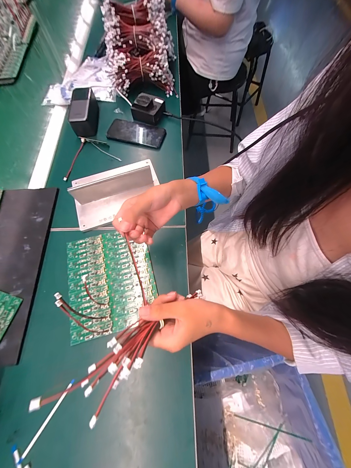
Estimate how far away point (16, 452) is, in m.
0.278
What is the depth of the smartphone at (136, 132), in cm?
49.4
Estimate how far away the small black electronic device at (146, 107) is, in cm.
50.3
